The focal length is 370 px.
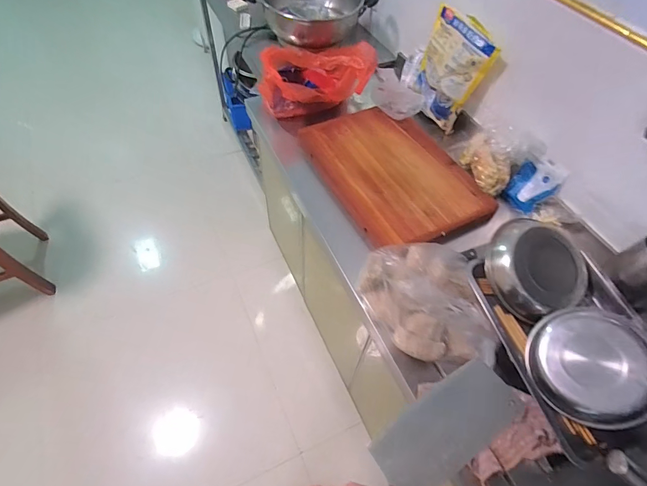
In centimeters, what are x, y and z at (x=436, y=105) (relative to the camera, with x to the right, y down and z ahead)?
(33.9, -41.2, 110.7)

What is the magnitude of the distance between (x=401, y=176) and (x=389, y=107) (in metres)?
0.29

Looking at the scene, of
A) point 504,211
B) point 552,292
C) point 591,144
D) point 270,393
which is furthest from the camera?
point 270,393

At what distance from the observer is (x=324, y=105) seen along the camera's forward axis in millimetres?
1150

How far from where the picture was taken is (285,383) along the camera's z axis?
1.48m

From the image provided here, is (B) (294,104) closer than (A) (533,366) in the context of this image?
No

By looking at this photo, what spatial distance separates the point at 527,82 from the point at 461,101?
172mm

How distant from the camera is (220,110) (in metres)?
2.29

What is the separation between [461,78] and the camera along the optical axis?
1022 mm

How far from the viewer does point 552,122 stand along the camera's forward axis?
92.3cm

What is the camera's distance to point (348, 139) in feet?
3.47

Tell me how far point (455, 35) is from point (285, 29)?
536 millimetres

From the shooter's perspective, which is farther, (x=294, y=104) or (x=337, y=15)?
(x=337, y=15)

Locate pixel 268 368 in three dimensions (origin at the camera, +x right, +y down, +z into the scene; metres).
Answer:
(-0.228, 0.517, 1.532)

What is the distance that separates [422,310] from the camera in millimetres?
664

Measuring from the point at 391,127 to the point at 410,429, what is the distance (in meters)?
0.89

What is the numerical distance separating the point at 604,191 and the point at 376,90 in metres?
0.66

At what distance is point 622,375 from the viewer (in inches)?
23.17

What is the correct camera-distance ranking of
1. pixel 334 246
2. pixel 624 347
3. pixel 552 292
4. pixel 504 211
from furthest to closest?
pixel 334 246 > pixel 504 211 > pixel 552 292 > pixel 624 347

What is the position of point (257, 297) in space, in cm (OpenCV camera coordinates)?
(-29.8, 24.3, 166.3)

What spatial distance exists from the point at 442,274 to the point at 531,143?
507 millimetres

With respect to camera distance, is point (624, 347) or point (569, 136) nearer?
point (624, 347)

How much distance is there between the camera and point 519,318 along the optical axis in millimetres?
722
